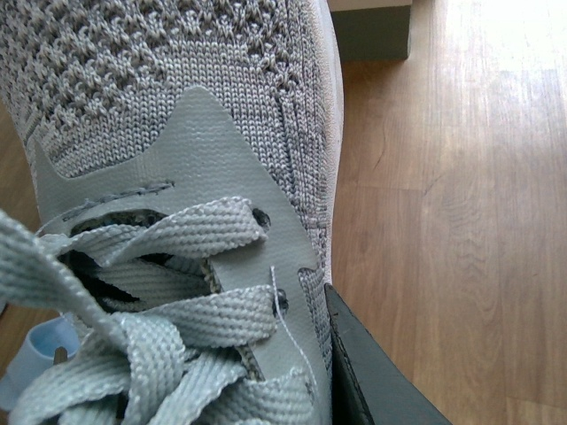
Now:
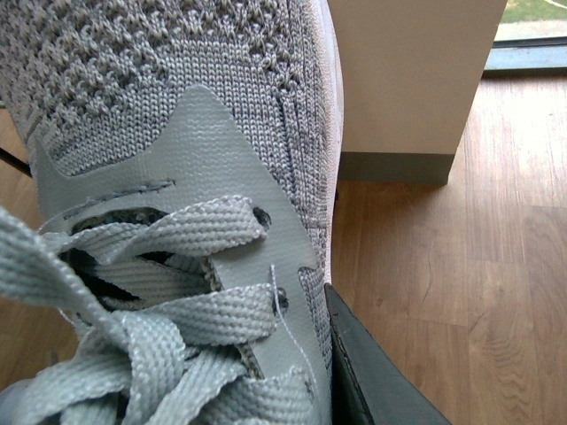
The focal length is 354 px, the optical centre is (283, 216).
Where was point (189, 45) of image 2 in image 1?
moved
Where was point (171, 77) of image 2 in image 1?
moved
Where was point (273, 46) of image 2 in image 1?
moved
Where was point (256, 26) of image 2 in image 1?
moved
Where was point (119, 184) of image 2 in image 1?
moved
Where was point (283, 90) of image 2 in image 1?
moved
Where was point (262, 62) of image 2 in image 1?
moved
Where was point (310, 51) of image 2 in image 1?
moved
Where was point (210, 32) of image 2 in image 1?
moved
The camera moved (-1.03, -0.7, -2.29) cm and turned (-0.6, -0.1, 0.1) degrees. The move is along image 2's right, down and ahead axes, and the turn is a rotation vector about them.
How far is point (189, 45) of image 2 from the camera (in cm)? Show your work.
Same point in image 1: it moved, so can't triangulate
Depth by eye ≈ 7.1 cm
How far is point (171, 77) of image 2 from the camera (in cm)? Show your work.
Same point in image 1: it moved, so can't triangulate
Depth by eye ≈ 7.0 cm
